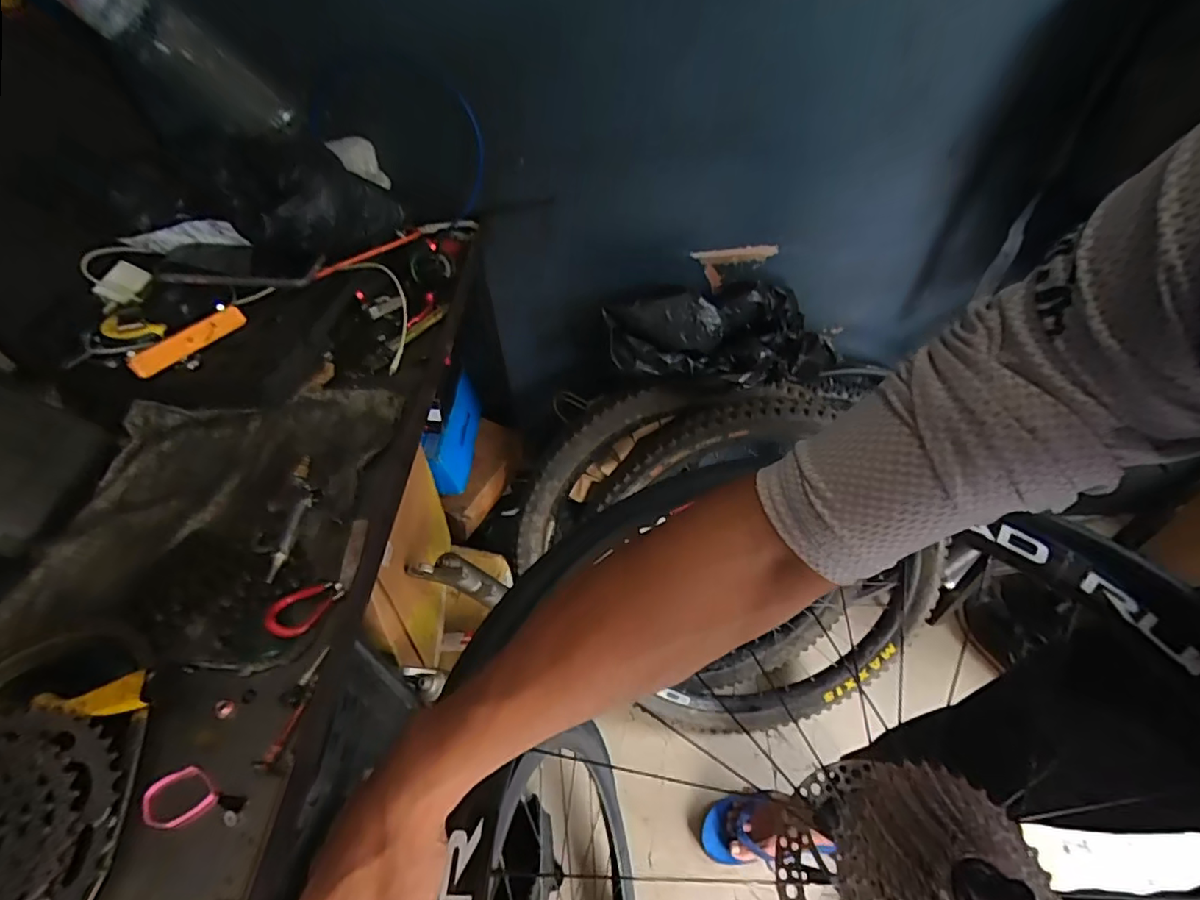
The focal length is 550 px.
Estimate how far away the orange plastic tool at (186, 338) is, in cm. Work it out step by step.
Edge pixels: (131, 371), (244, 314)
Physical span across the view ≈ 12.9 cm
Apparent span = √((244 − 131)² + (371 − 314)²) = 127 px
Depth = focal length × physical span ÷ apparent span = 550 × 12.9 ÷ 127 = 55.9 cm
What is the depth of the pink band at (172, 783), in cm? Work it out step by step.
Edge pixels: (141, 820), (213, 781)
Physical span across the view ≈ 5.0 cm
Apparent span = √((213 − 141)² + (820 − 781)²) = 82 px
Depth = focal length × physical span ÷ apparent span = 550 × 5.0 ÷ 82 = 33.5 cm
